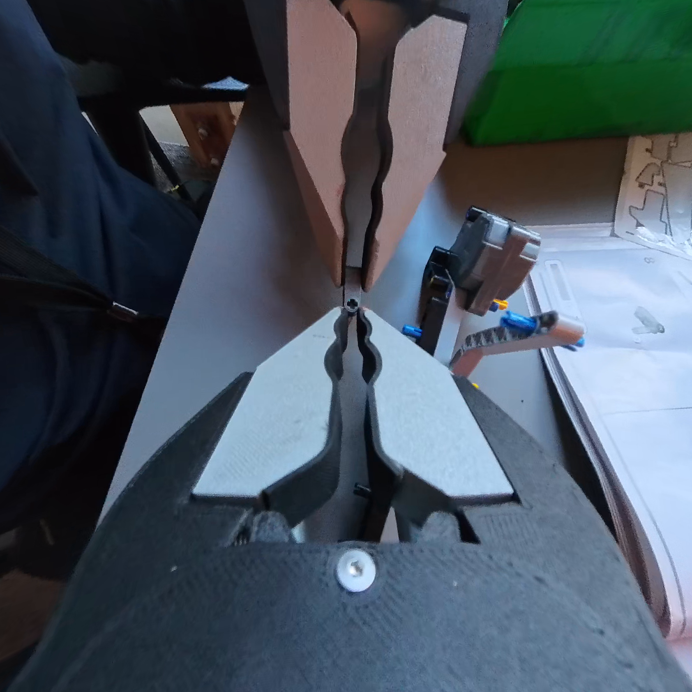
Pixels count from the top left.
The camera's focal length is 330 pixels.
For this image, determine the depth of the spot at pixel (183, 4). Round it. Depth: 9 inches.
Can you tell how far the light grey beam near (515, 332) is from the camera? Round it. Roughly 4 inches.
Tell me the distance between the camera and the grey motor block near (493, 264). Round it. Roughly 5 inches from the viewpoint.
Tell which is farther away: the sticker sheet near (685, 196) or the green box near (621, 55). The farther one is the sticker sheet.
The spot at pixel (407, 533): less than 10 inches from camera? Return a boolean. true
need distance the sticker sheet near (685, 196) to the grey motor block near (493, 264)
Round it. approx 7 inches
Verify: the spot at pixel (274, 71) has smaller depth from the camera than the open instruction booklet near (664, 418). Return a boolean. true
